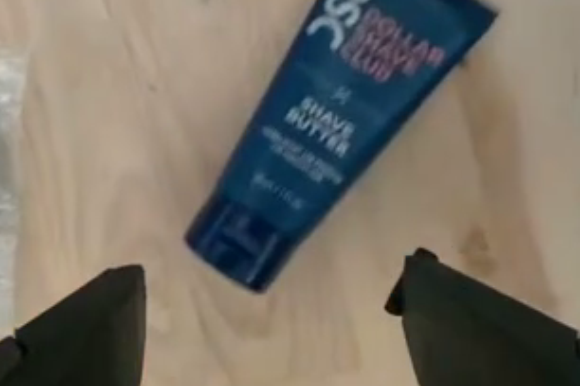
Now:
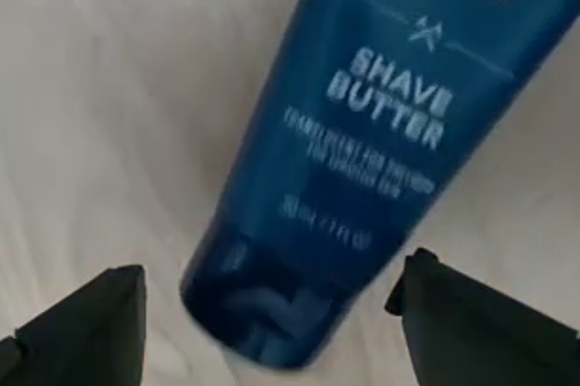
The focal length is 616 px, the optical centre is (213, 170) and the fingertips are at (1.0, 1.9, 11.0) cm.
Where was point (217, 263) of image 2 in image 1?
[210, 216]
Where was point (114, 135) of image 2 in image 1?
[150, 146]
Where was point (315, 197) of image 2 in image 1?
[273, 174]
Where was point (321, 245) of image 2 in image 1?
[274, 203]
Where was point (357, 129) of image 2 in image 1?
[300, 140]
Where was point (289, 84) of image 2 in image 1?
[264, 115]
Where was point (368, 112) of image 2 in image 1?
[307, 131]
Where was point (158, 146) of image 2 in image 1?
[178, 157]
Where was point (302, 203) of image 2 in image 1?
[266, 177]
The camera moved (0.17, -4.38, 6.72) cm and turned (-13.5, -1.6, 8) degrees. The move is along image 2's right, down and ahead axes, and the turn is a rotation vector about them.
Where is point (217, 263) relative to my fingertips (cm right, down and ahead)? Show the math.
In image 1: (210, 216)
Lens distortion: small
Without the rotation = (210, 216) rotated by (13.5, 1.6, -8) degrees = (224, 69)
Shift in y = 69 − 263 = -194 px
Pixels from centre = 69 − 170 = -101 px
Depth = (focal length × move down − pixels from centre × move ahead) / shift = (616 × (-4.38) − (-101) × 6.72) / (-194) = (-2698.08 − (-678.72)) / (-194) = -2019.36 / (-194) = 10.4 cm
Right of the camera = (x − centre x) × depth / focal length = (217 − 213) × 10.4 / 616 = 0.1 cm
Down from the camera = (y − centre y) × depth / focal length = (263 − 170) × 10.4 / 616 = 1.6 cm
From the fingertips = (right, down, depth) − fingertips = (0.1, 1.6, 10.4) − (1.0, 1.9, 11.0) = (-0.9, -0.3, -0.6) cm
Would closing now pinch that exact spot? yes
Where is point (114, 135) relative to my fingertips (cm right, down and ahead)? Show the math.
In image 1: (150, 146)
Lens distortion: small
Without the rotation = (150, 146) rotated by (13.5, 1.6, -8) degrees = (152, 6)
Shift in y = 6 − 135 = -129 px
Pixels from centre = 6 − 170 = -164 px
Depth = (focal length × move down − pixels from centre × move ahead) / shift = (616 × (-4.38) − (-164) × 6.72) / (-129) = (-2698.08 − (-1102.08)) / (-129) = -1596 / (-129) = 12.4 cm
Right of the camera = (x − centre x) × depth / focal length = (114 − 213) × 12.4 / 616 = -2.0 cm
Down from the camera = (y − centre y) × depth / focal length = (135 − 170) × 12.4 / 616 = -0.7 cm
From the fingertips = (right, down, depth) − fingertips = (-2.0, -0.7, 12.4) − (1.0, 1.9, 11.0) = (-3.0, -2.6, 1.4) cm
Would closing now pinch that exact spot? no
